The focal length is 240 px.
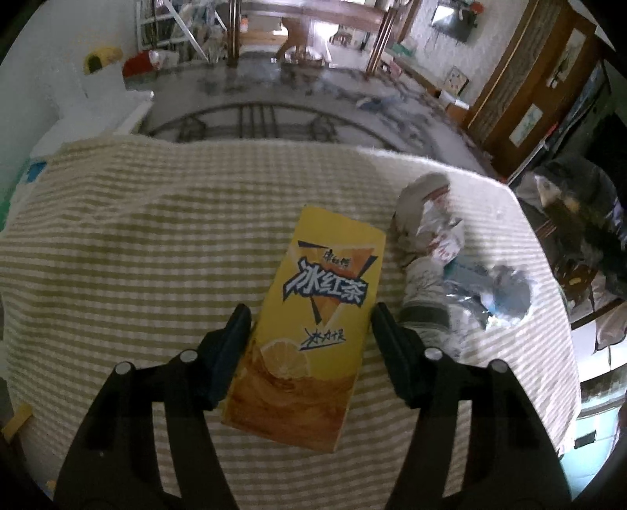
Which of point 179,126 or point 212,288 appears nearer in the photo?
point 212,288

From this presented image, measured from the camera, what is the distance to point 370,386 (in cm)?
14.8

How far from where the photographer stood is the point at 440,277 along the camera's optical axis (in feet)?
0.495

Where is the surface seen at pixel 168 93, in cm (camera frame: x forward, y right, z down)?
(29.6, -24.4, -26.0)

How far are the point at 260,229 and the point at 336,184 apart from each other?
9.2cm

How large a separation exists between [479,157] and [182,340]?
1.815ft

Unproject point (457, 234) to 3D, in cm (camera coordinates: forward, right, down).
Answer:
(16.5, 11.4, -0.9)

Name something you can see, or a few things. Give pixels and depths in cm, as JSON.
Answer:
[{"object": "striped cloth", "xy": [156, 255], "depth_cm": 16.2}, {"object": "yellow carton", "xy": [314, 326], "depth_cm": 10.9}]

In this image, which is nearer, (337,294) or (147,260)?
(337,294)

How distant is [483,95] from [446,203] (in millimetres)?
2732

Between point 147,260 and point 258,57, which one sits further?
point 258,57

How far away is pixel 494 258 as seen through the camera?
240 millimetres

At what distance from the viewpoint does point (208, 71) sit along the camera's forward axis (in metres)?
0.358

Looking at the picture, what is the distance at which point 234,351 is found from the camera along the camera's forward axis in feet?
0.287

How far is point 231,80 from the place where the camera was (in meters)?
0.340

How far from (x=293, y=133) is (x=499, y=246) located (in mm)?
312

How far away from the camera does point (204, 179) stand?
0.208 m

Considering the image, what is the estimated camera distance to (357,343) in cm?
10.8
